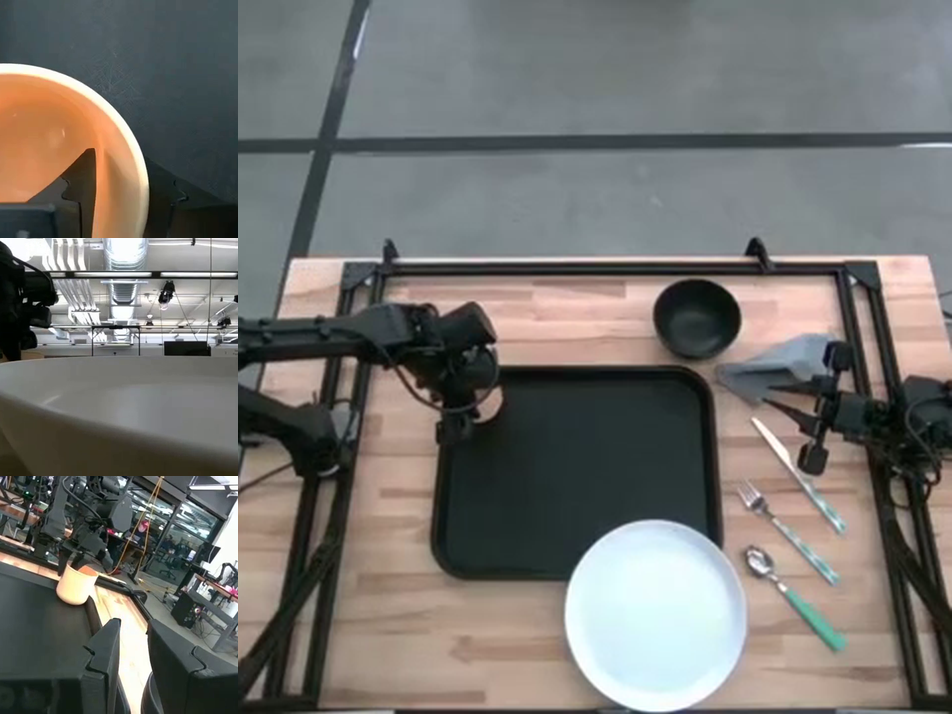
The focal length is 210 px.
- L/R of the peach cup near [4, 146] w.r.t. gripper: Left.
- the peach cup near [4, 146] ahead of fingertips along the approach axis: 0.9 inches.
